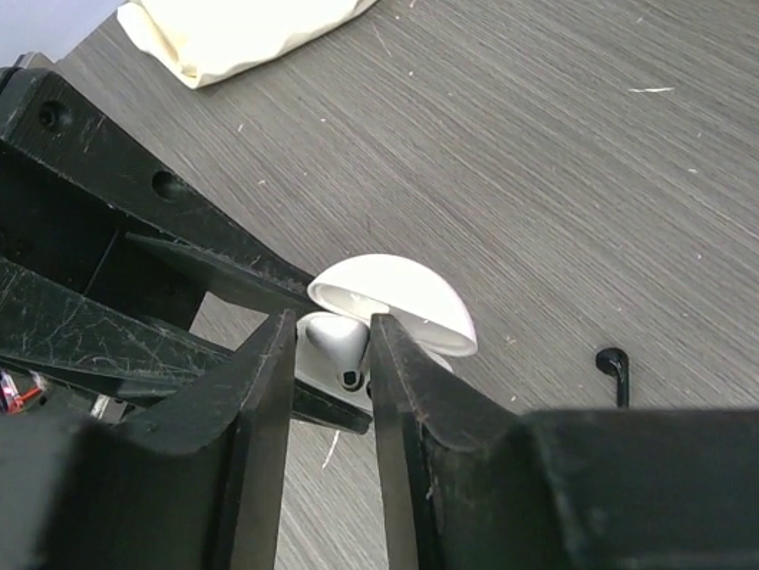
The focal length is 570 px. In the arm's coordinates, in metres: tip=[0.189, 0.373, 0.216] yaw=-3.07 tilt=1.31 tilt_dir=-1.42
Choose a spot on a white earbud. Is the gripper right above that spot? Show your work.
White earbud: at (339, 336)
Going straight down, the gripper lands at: (334, 328)
Gap right in the image: about 0.001 m
Gap up in the image: about -0.002 m
Image right, in the arm's axes = (cos(yaw), sin(yaw)) = (cos(-3.07), sin(-3.07)) = (-0.997, -0.072)
Image up, in the arm's axes = (-sin(yaw), cos(yaw)) = (0.072, -0.997)
Move = gap right * image right + gap up * image up = 0.001 * (-0.997, -0.072) + (-0.002) * (0.072, -0.997) = (-0.001, 0.002) m
Target = tip + move = (0.189, 0.373) + (-0.001, 0.002) = (0.188, 0.375) m
Distance to move = sqrt((-0.001)^2 + 0.002^2) = 0.002 m
Lined up (within 0.02 m)? 0.002 < 0.02, so yes
